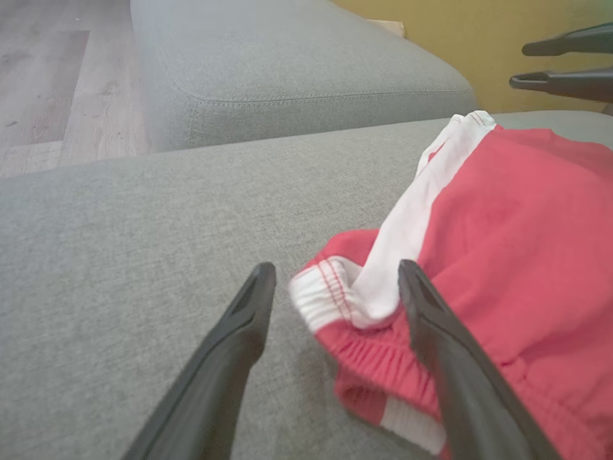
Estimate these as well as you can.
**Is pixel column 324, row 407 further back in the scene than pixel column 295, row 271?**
no

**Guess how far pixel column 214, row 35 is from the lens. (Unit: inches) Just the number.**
20.1

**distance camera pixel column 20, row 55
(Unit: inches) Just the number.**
53.9

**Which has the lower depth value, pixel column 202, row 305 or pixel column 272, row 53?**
pixel column 202, row 305

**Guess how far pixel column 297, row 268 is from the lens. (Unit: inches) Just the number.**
5.8

